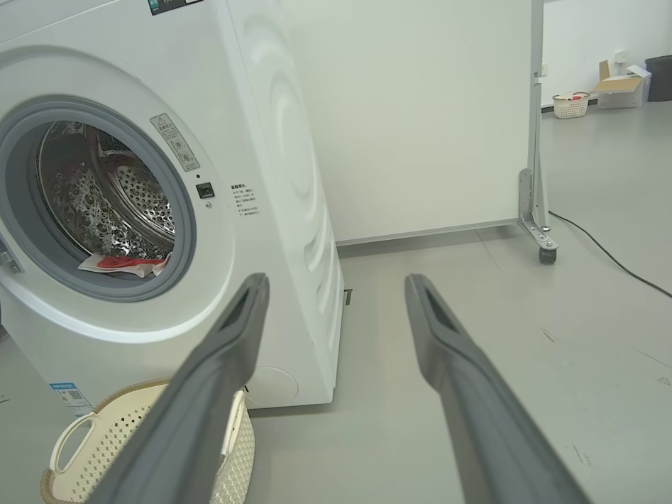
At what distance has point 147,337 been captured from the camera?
53.8 cm

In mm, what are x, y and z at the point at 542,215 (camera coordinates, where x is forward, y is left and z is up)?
(999, -570, 101)

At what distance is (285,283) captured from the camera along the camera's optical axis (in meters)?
0.48

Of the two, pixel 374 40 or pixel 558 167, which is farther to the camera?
pixel 558 167

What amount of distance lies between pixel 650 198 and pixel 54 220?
61.03 inches

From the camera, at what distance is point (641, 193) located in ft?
3.79

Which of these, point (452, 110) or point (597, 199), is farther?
point (597, 199)

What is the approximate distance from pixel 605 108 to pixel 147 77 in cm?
311.8

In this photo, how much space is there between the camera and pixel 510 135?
0.92 m

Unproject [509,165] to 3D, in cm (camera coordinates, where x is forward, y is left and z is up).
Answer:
(95.1, -45.2, 22.6)

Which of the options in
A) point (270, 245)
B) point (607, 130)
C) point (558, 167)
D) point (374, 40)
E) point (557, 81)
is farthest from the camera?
point (557, 81)

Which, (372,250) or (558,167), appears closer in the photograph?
(372,250)

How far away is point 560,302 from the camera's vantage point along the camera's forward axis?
0.76 m

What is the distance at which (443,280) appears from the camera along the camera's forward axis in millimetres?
920

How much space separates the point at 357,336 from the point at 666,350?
0.56m

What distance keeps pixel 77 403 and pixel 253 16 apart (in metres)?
0.73

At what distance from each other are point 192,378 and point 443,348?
0.06m

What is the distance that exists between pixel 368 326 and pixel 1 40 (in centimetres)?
74.3

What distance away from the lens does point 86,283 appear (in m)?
0.52

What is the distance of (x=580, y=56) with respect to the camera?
8.870ft

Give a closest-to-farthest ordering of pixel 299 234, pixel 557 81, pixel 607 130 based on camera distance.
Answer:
pixel 299 234 → pixel 607 130 → pixel 557 81

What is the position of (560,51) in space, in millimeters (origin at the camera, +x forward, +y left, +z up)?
(2708, -1653, 1485)

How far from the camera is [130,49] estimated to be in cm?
37.1
